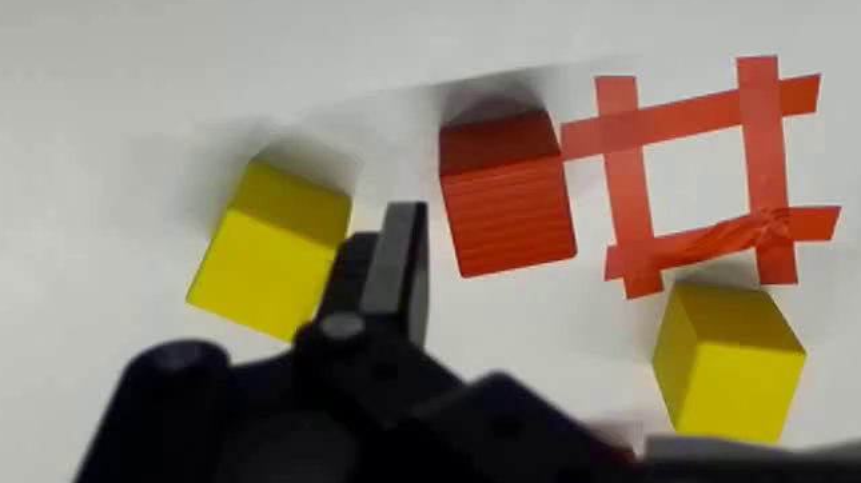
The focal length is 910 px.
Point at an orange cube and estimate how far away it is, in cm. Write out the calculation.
Pixel: (506, 183)
Edges: (491, 118), (519, 269)
Size in the image = √((519 − 491)² + (269 − 118)²) = 154 px
Actual size ≈ 6.7 cm
Distance from the camera = focal length × actual size ÷ size in the image = 910 × 6.7 ÷ 154 = 39.6 cm
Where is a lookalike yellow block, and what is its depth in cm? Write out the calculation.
Pixel: (732, 354)
Edges: (653, 354), (802, 371)
Size in the image = √((802 − 653)² + (371 − 354)²) = 150 px
Actual size ≈ 6.9 cm
Distance from the camera = focal length × actual size ÷ size in the image = 910 × 6.9 ÷ 150 = 41.9 cm
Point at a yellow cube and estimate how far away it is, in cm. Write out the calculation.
Pixel: (271, 242)
Edges: (241, 326), (302, 177)
Size in the image = √((302 − 241)² + (326 − 177)²) = 161 px
Actual size ≈ 6.8 cm
Distance from the camera = focal length × actual size ÷ size in the image = 910 × 6.8 ÷ 161 = 38.4 cm
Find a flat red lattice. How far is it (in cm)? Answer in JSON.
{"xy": [705, 178], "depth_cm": 42.3}
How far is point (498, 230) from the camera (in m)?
0.37
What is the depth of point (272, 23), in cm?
38.6
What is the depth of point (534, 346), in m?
0.45
